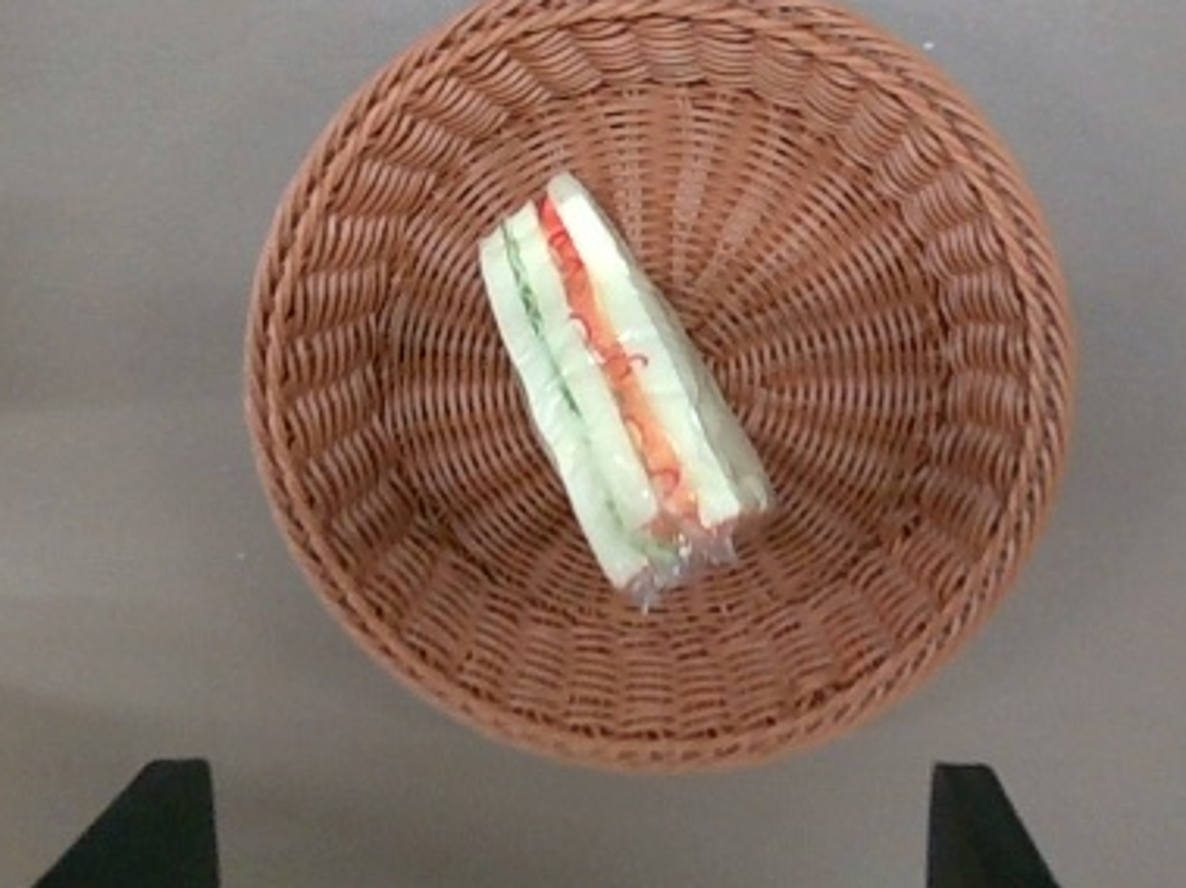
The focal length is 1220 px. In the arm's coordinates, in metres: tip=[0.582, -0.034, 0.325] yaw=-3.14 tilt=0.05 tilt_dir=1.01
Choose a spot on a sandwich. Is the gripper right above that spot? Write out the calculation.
Sandwich: at (639, 429)
Going straight down, the gripper lands at: (646, 415)
Error right in the image ≈ -0.002 m
Error up in the image ≈ -0.004 m
Image right, in the arm's axes = (cos(yaw), sin(yaw)) = (cos(-3.14), sin(-3.14)) = (-1.000, -0.002)
Image up, in the arm's axes = (-sin(yaw), cos(yaw)) = (0.002, -1.000)
Move = error right · image right + error up · image up = -0.002 · (-1.000, -0.002) + (-0.004) · (0.002, -1.000) = (0.002, 0.004) m
New position = tip + move = (0.582, -0.034) + (0.002, 0.004) = (0.584, -0.030) m
Length of the move = √(0.002² + 0.004²) = 0.004 m
Lined up (within 0.02 m)? 0.004 < 0.02, so yes
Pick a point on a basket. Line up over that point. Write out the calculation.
Basket: at (840, 232)
Going straight down, the gripper lands at: (646, 415)
Error right in the image ≈ 0.069 m
Error up in the image ≈ 0.049 m
Image right, in the arm's axes = (cos(yaw), sin(yaw)) = (cos(-3.14), sin(-3.14)) = (-1.000, -0.002)
Image up, in the arm's axes = (-sin(yaw), cos(yaw)) = (0.002, -1.000)
Move = error right · image right + error up · image up = 0.069 · (-1.000, -0.002) + 0.049 · (0.002, -1.000) = (-0.069, -0.049) m
New position = tip + move = (0.582, -0.034) + (-0.069, -0.049) = (0.513, -0.083) m
Length of the move = √((-0.069)² + (-0.049)²) = 0.085 m
Lined up already (within 0.02 m)? 0.085 ≥ 0.02, so no
